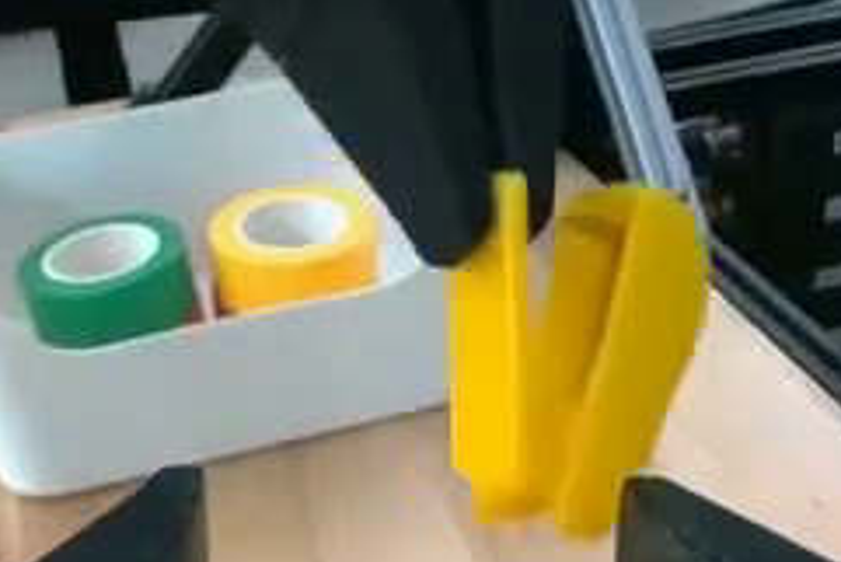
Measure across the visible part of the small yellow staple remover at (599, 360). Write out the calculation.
Real size ≈ 2.8 cm
Endpoints: (452, 347), (685, 368)
Size in pixels = √((685 − 452)² + (368 − 347)²) = 234 px
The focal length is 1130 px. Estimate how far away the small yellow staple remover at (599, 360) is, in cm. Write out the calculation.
Distance from the camera = focal length × real size / size in pixels = 1130 × 2.8 / 234 = 13.5 cm
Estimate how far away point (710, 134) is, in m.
0.60
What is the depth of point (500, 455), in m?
0.14
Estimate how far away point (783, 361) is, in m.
0.40
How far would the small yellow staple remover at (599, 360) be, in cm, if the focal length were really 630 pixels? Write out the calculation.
Distance from the camera = focal length × real size / size in pixels = 630 × 2.8 / 234 = 7.5 cm
